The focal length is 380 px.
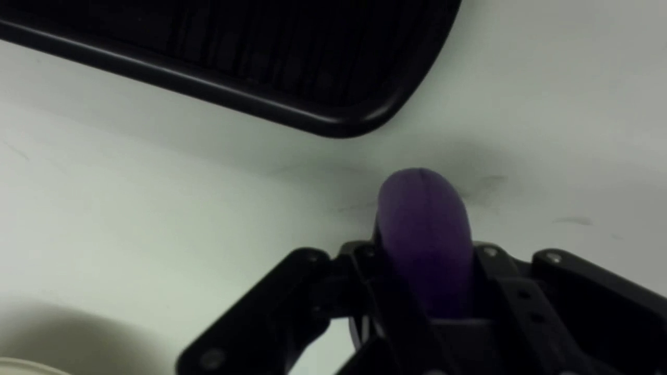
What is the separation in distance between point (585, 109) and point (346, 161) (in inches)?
4.96

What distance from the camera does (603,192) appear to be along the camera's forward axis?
202 millimetres

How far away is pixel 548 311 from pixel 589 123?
0.482 feet

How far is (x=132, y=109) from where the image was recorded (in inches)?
7.86

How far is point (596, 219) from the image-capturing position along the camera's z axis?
204mm

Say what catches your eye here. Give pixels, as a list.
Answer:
- bowl (24, 369)

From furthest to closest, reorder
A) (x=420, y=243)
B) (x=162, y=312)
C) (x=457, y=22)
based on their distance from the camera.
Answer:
(x=162, y=312) > (x=457, y=22) > (x=420, y=243)

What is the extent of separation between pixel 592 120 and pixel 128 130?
0.241 meters

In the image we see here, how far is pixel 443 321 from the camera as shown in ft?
0.325

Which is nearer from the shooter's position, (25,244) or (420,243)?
(420,243)

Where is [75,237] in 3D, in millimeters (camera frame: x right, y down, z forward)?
(-142, 26, 208)

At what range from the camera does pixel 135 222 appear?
20.7cm

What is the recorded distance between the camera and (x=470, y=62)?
0.638 ft

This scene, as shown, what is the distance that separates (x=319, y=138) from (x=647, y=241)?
0.604ft

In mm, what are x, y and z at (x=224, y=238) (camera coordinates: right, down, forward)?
(-60, 27, 207)

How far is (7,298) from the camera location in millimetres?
212

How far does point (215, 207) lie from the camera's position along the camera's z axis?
20.5 centimetres
